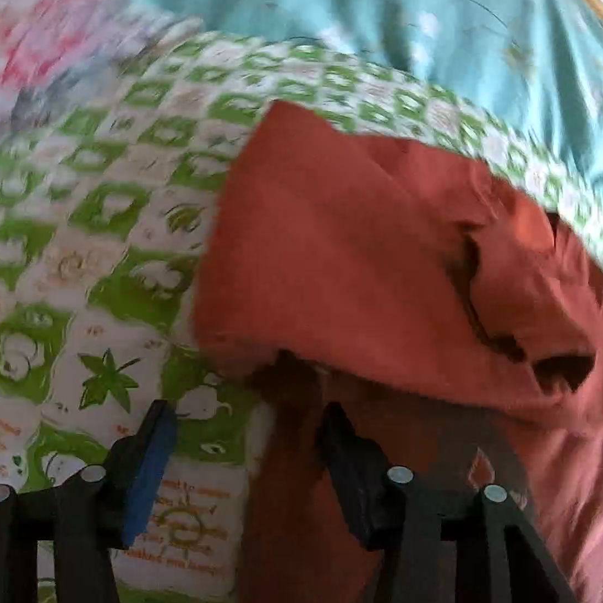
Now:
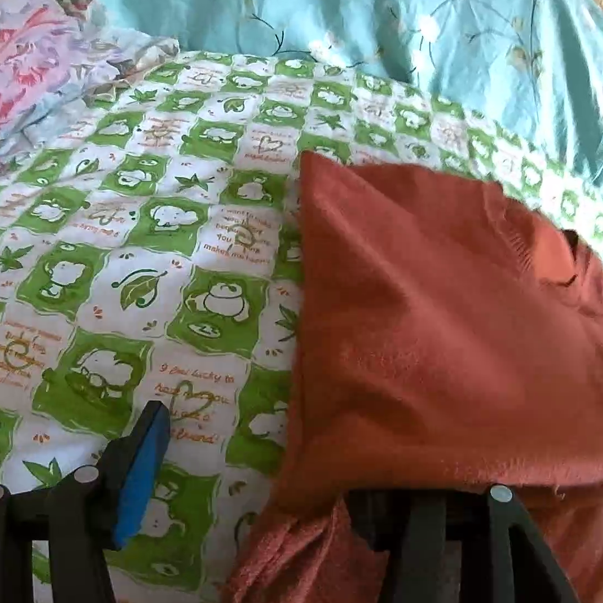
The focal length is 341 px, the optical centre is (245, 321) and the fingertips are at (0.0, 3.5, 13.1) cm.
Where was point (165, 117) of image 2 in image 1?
[192, 87]
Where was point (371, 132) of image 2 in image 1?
[373, 111]
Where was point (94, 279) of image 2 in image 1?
[143, 208]
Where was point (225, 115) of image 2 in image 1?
[247, 88]
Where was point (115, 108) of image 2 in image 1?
[145, 76]
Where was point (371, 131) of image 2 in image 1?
[373, 110]
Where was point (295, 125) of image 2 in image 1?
[307, 100]
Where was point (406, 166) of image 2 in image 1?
[401, 139]
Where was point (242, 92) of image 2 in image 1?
[260, 70]
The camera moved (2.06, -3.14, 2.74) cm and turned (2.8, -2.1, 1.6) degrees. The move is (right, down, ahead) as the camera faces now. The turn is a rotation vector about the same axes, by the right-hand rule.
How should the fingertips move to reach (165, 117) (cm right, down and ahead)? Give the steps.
In image 1: (192, 87)
Lens distortion: large, but it has little effect on this depth
With the camera's turn undone = (192, 87) rotated by (-2.8, 2.1, -1.6) degrees = (200, 113)
Disparity in x = 200 - 165 = 35 px
Pixels from centre = 200 - 245 = -45 px
Depth = (focal length * move right - pixels from centre * move ahead) / disparity = (341 * 2.06 - (-45) * 2.74) / 35 = (702.46 - (-123.3)) / 35 = 825.76 / 35 = 23.6 cm
Right of the camera: about -6.5 cm
Down from the camera: about -16.6 cm
Offset = (right, down, depth) - fingertips = (-6.5, -16.6, 23.6) - (0.0, 3.5, 13.1) = (-6.5, -20.1, 10.5) cm
Between the fingers? no
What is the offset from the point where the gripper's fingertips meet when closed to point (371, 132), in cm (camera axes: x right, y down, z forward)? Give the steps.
In image 1: (373, 111)
Lens distortion: too large to triangulate
Estimated depth: about 23.7 cm
Right of the camera: about 10.5 cm
Down from the camera: about -15.6 cm
Offset = (right, down, depth) - fingertips = (10.5, -15.6, 23.7) - (0.0, 3.5, 13.1) = (10.5, -19.1, 10.6) cm
Between the fingers? no
